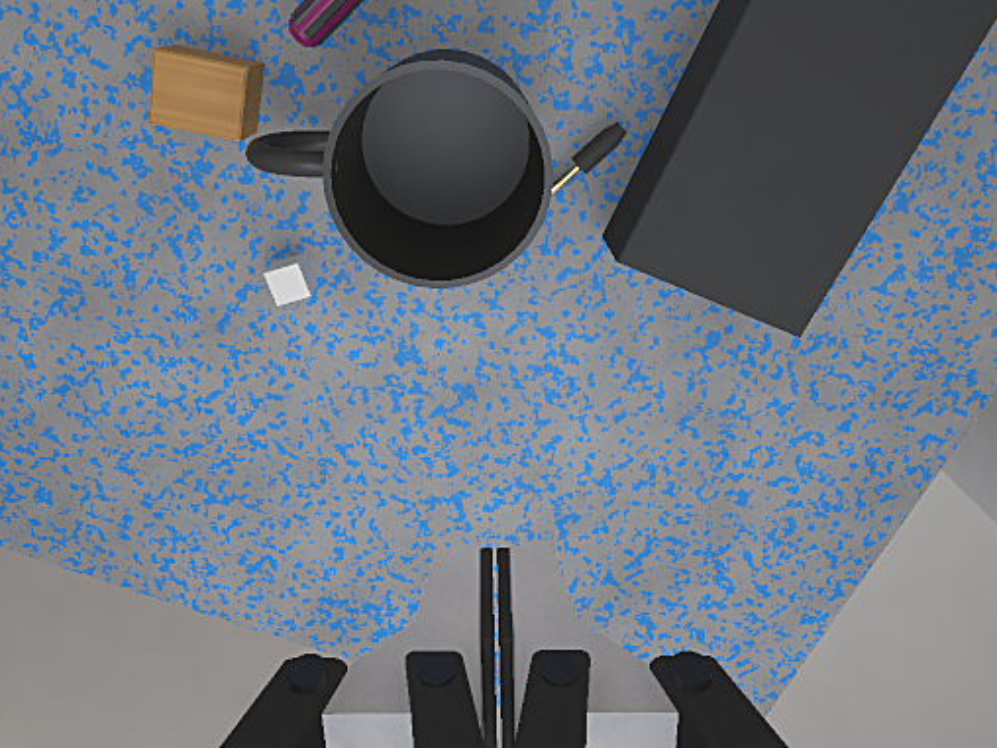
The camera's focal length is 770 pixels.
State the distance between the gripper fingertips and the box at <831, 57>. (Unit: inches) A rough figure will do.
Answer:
The box at <831, 57> is 10 inches away.
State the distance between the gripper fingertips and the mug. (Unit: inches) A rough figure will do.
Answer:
The mug is 10 inches away.
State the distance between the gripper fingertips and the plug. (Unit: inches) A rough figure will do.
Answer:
The plug is 10 inches away.
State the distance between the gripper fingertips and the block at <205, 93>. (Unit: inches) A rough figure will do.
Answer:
The block at <205, 93> is 10 inches away.
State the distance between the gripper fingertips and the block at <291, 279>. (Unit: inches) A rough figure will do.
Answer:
The block at <291, 279> is 10 inches away.
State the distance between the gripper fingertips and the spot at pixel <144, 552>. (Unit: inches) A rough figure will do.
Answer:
The spot at pixel <144, 552> is 15 inches away.
